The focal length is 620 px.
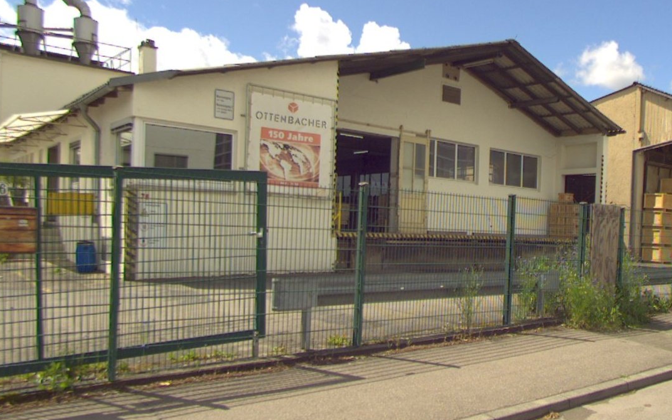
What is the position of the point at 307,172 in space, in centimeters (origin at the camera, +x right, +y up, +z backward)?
(-64, 83, -1467)

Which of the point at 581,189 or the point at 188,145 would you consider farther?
the point at 581,189

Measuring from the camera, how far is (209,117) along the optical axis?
13.5 m

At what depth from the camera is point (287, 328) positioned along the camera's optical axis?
24.6 feet

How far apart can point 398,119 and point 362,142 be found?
28.4ft

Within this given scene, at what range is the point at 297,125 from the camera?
571 inches

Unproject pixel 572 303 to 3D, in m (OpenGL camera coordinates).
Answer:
(3.50, -1.33, -8.86)

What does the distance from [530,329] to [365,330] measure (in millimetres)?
2467

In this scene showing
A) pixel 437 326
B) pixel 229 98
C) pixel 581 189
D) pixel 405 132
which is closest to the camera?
pixel 437 326

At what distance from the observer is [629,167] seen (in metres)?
25.7

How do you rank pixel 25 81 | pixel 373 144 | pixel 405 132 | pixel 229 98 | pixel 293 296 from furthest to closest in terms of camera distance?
pixel 373 144, pixel 25 81, pixel 405 132, pixel 229 98, pixel 293 296

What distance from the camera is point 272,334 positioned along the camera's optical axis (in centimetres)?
728

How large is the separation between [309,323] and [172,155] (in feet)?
39.5

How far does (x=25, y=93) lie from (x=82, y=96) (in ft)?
40.5

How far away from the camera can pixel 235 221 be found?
45.2 feet

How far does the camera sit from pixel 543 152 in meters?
23.2

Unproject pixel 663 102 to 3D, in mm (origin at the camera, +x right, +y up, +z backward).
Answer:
(13473, 4261, -24615)

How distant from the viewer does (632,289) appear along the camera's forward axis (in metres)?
9.88

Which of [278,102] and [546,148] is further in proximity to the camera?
[546,148]

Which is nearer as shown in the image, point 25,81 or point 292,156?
point 292,156

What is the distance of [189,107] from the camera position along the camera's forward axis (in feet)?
43.4

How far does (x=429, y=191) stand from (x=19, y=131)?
1212 cm

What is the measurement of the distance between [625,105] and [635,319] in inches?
768
